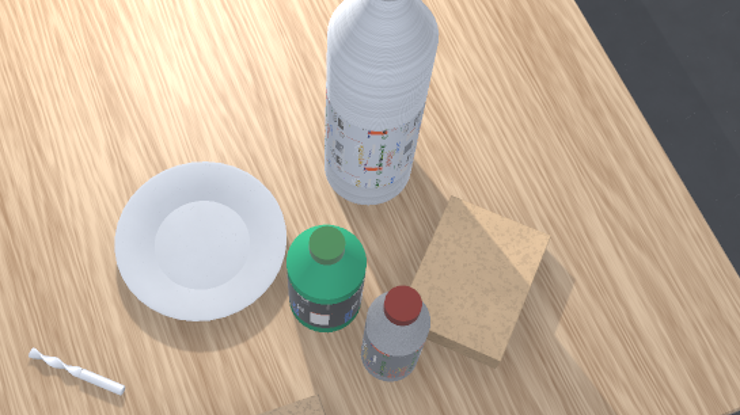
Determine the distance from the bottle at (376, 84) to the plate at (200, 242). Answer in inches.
Approximately 11.0 in.
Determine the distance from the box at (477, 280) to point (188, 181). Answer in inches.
Approximately 11.8 in.
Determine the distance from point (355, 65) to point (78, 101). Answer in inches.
Approximately 15.1 in.
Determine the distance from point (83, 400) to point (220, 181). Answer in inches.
Approximately 9.9 in.
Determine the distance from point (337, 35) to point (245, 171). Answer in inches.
Approximately 9.5 in.
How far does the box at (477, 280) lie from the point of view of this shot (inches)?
Approximately 35.6 in.
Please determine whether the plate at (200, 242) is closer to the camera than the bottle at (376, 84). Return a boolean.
False
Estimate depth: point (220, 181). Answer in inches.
Approximately 37.4 in.
